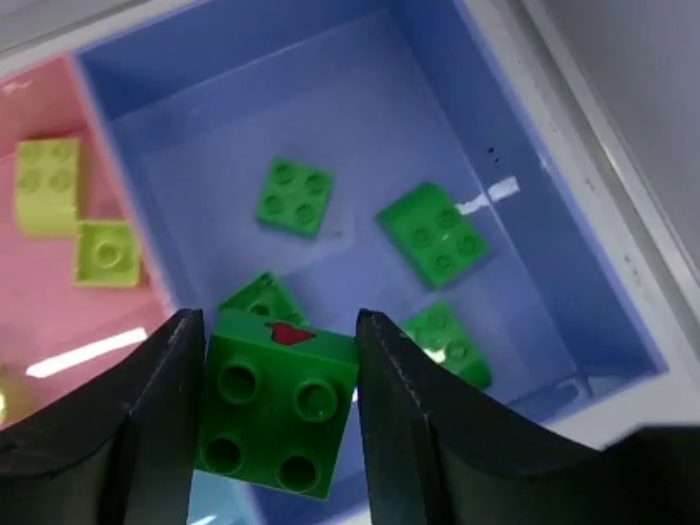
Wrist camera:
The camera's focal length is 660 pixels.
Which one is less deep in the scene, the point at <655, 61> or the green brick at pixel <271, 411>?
the green brick at pixel <271, 411>
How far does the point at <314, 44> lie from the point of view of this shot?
35.7 cm
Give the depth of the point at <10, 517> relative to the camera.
4.8 cm
